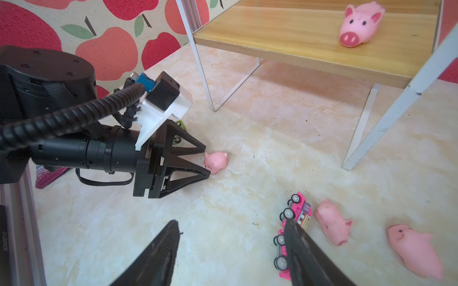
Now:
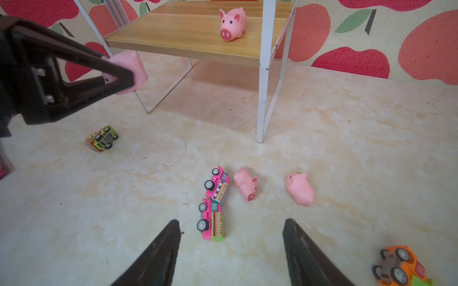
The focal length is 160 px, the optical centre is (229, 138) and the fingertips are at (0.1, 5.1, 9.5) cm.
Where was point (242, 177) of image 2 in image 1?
[332, 215]
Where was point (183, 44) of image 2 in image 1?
[284, 46]
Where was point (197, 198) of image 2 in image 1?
[268, 221]
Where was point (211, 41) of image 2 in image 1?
[320, 45]
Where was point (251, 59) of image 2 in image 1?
[392, 77]
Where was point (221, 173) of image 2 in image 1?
[303, 202]
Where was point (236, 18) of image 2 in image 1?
[373, 18]
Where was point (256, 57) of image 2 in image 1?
[404, 75]
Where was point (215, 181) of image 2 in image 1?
[295, 211]
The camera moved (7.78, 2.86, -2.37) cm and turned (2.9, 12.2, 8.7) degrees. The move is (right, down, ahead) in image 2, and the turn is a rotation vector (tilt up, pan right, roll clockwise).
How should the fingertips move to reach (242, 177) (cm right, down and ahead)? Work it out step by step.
Same point in image 1: (332, 215)
Lens distortion: small
Corrected for the turn = (332, 215) rotated by (-2.9, -12.2, -8.7) degrees = (300, 203)
Shift in x = 300 - 242 = 58 px
Pixels from centre = 300 - 229 = 71 px
Depth = (focal length × move right - pixels from centre × move ahead) / shift = (160 × 7.78 - 71 × (-2.37)) / 58 = (1244.8 - (-168.27)) / 58 = 1413.07 / 58 = 24.4 cm
Right of the camera ≈ 2.0 cm
Down from the camera ≈ 5.5 cm
From the fingertips = (right, down, depth) - fingertips = (2.0, 5.5, 24.4) - (0.1, 5.1, 9.5) = (1.9, 0.4, 14.9) cm
Between the fingers? no
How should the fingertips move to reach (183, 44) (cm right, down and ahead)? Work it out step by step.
Same point in image 1: (284, 46)
Lens distortion: small
Corrected for the turn = (284, 46) rotated by (-2.9, -12.2, -8.7) degrees = (234, 56)
Shift in x = 234 - 183 = 51 px
Pixels from centre = 234 - 229 = 5 px
Depth = (focal length × move right - pixels from centre × move ahead) / shift = (160 × 7.78 - 5 × (-2.37)) / 51 = (1244.8 - (-11.85)) / 51 = 1256.65 / 51 = 24.6 cm
Right of the camera ≈ -7.1 cm
Down from the camera ≈ -13.5 cm
From the fingertips = (right, down, depth) - fingertips = (-7.1, -13.5, 24.6) - (0.1, 5.1, 9.5) = (-7.2, -18.6, 15.1) cm
Between the fingers? no
